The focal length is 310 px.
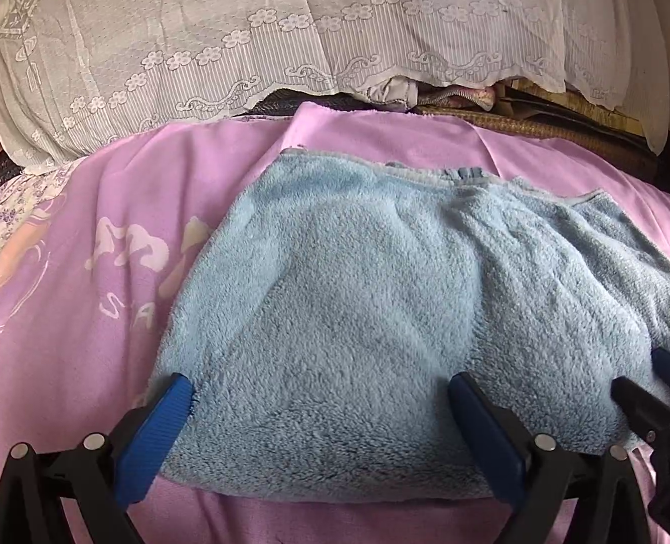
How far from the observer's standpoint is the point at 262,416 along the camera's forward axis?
4.03 inches

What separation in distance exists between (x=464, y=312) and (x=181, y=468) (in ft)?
0.45

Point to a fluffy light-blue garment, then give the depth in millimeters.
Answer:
[372,314], 129 millimeters

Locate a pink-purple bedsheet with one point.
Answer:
(46,389)

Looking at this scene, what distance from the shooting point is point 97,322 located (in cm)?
15.4

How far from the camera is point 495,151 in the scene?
1.015 feet

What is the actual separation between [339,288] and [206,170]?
24.9 centimetres

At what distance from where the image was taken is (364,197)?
186mm

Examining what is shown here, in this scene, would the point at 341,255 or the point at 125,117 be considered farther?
the point at 125,117

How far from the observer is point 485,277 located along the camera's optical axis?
5.57 inches

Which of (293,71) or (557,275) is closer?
(557,275)

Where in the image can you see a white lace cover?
(222,38)

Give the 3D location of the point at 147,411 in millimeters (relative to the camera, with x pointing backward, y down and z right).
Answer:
(-75, 42, -57)

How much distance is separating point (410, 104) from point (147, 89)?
0.53 meters

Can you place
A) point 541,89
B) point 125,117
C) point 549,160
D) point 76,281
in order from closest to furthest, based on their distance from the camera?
point 76,281, point 549,160, point 541,89, point 125,117

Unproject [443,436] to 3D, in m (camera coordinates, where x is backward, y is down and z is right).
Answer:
(-0.095, 0.059, 0.040)

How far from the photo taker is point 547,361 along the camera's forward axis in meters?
0.10

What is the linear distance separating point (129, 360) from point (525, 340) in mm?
200

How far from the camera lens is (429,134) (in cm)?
34.0

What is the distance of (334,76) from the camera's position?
1.622 ft
